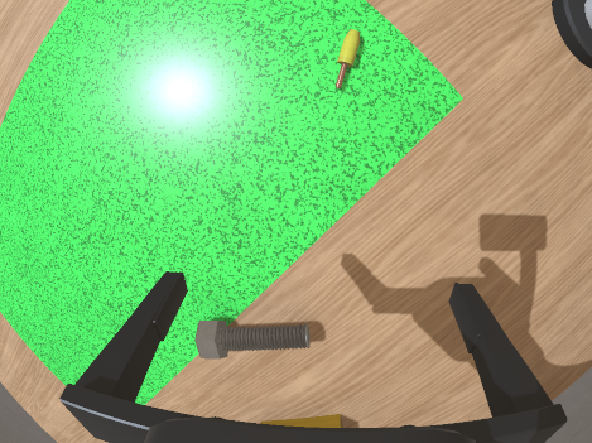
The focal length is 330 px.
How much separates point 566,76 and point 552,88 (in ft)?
0.073

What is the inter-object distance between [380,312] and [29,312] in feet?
1.307

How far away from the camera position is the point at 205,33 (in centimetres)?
21.4

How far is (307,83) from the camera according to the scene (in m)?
0.216

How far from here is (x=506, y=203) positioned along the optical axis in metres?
0.220

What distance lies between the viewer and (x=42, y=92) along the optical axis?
9.26 inches

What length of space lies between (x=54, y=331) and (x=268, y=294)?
27.3 centimetres

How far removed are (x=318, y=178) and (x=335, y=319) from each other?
0.373ft

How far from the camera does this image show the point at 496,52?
0.636ft

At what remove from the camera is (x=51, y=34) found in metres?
0.221

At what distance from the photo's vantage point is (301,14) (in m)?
0.204

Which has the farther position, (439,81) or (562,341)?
(562,341)

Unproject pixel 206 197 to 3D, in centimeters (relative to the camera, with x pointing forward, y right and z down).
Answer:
(24.2, -6.8, -1.8)

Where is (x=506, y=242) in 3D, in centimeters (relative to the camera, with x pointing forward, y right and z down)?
(22.6, 17.0, 1.6)

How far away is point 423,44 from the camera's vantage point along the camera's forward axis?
20.1 centimetres

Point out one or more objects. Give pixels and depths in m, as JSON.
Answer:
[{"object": "bolt", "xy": [246, 338], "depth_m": 0.243}, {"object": "plug", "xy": [347, 53], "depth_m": 0.198}]
